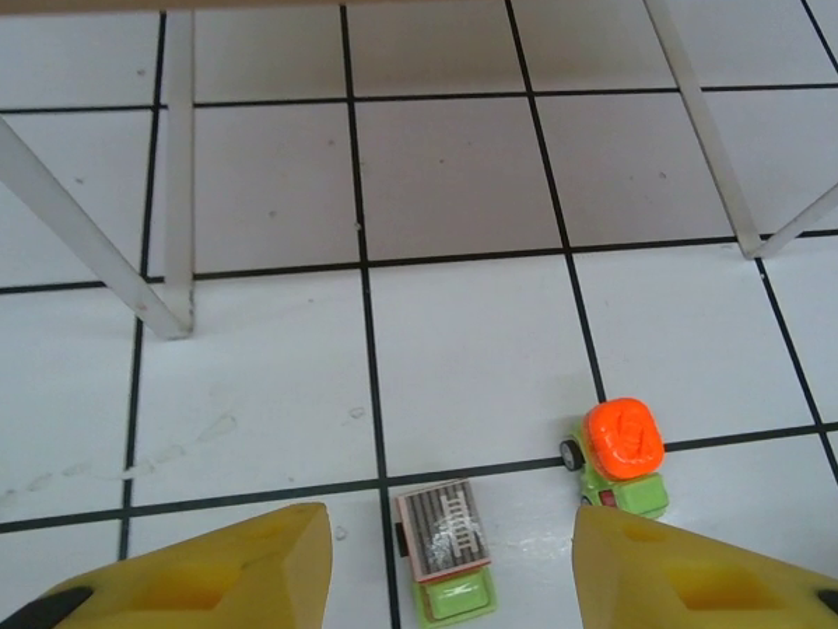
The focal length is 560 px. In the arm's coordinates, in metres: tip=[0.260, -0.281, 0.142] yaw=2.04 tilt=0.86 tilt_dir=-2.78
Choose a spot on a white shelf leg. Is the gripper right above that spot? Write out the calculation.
White shelf leg: at (24, 173)
Spot straight below the gripper: (412, 544)
Error right in the picture ≈ -0.106 m
Error up in the picture ≈ 0.084 m
Picture right, in the arm's axes = (cos(yaw), sin(yaw)) = (cos(2.04), sin(2.04)) = (-0.452, 0.892)
Picture up, in the arm's axes = (-sin(yaw), cos(yaw)) = (-0.892, -0.452)
Move = error right * picture right + error up * picture up = -0.106 * (-0.452, 0.892) + 0.084 * (-0.892, -0.452) = (-0.027, -0.133) m
Target = tip + move = (0.260, -0.281) + (-0.027, -0.133) = (0.233, -0.414) m
Distance to move = sqrt((-0.027)^2 + (-0.133)^2) = 0.136 m
Lined up (within 0.02 m)? 0.136 >= 0.02, so no
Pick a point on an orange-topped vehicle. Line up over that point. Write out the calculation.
Orange-topped vehicle: at (616, 446)
Spot straight below the gripper: (412, 544)
Error right in the picture ≈ 0.074 m
Error up in the picture ≈ 0.034 m
Picture right, in the arm's axes = (cos(yaw), sin(yaw)) = (cos(2.04), sin(2.04)) = (-0.452, 0.892)
Picture up, in the arm's axes = (-sin(yaw), cos(yaw)) = (-0.892, -0.452)
Move = error right * picture right + error up * picture up = 0.074 * (-0.452, 0.892) + 0.034 * (-0.892, -0.452) = (-0.064, 0.051) m
Target = tip + move = (0.260, -0.281) + (-0.064, 0.051) = (0.196, -0.230) m
Distance to move = sqrt((-0.064)^2 + 0.051^2) = 0.082 m
Lined up before the move (within 0.02 m)? 0.082 >= 0.02, so no
